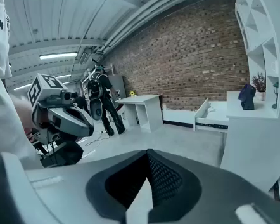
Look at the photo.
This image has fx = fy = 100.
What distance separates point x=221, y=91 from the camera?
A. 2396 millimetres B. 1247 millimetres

B

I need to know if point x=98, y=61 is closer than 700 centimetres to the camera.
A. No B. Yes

B

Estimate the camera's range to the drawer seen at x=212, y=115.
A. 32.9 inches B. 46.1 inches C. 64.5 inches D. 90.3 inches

A

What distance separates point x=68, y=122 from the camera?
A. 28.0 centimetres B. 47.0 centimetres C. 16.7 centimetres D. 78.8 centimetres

C

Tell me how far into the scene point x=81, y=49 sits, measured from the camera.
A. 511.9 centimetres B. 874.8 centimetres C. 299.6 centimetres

C

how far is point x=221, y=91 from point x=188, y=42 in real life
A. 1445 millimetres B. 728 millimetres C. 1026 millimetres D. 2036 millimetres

C

